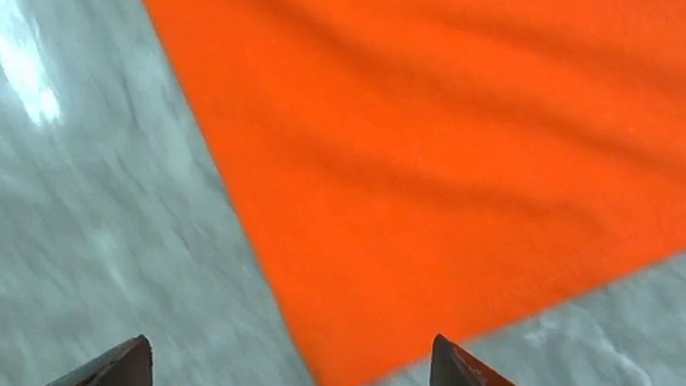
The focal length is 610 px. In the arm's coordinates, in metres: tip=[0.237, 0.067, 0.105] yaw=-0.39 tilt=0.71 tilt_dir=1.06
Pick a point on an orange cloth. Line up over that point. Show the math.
Orange cloth: pixel (472, 114)
Spot straight below the gripper: (274, 282)
Error right in the picture ≈ 0.079 m
Error up in the picture ≈ 0.066 m
Picture right, in the arm's axes = (cos(yaw), sin(yaw)) = (cos(-0.39), sin(-0.39)) = (0.925, -0.380)
Picture up, in the arm's axes = (-sin(yaw), cos(yaw)) = (0.380, 0.925)
Move = error right * picture right + error up * picture up = 0.079 * (0.925, -0.380) + 0.066 * (0.380, 0.925) = (0.098, 0.031) m
Goal = tip + move = (0.237, 0.067) + (0.098, 0.031) = (0.335, 0.098) m
Distance to move = sqrt(0.098^2 + 0.031^2) = 0.103 m
Lined up already (within 0.02 m)? 0.103 >= 0.02, so no
